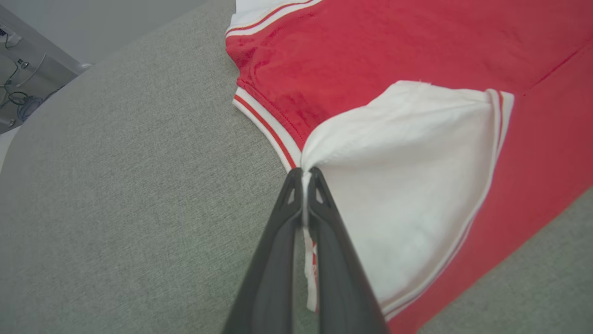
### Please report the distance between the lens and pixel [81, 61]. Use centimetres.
about 46.4 centimetres

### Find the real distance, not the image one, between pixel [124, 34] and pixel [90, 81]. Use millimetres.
about 286 millimetres

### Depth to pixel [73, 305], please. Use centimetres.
about 15.9 centimetres

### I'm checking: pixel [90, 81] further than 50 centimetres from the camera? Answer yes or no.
no

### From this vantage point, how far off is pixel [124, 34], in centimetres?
about 45.4 centimetres

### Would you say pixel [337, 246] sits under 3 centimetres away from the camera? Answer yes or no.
no

